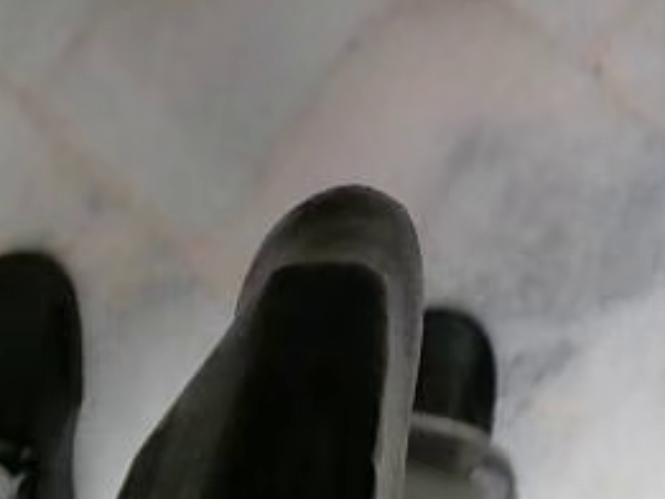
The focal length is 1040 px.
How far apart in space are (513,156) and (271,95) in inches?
6.35

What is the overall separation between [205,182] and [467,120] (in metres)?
0.174

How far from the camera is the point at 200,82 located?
0.666m

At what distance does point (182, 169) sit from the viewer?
66.8 cm

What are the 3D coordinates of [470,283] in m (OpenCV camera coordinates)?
(0.088, 0.021, 0.647)

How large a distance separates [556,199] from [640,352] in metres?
0.108

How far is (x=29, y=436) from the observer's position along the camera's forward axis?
638 millimetres

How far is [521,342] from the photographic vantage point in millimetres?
644

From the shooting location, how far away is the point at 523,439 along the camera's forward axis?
0.645 metres

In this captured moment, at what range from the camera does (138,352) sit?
2.209ft

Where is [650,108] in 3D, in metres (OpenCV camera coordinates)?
(0.204, -0.090, 0.632)

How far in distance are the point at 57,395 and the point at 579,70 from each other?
384 millimetres

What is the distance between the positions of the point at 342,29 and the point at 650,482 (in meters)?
0.345

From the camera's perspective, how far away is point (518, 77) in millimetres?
641

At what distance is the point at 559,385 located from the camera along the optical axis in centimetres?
64.2

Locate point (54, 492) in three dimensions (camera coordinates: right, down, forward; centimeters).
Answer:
(-16.6, 14.5, 65.2)

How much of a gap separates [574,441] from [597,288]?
0.095m

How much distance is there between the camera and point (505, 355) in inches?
25.40
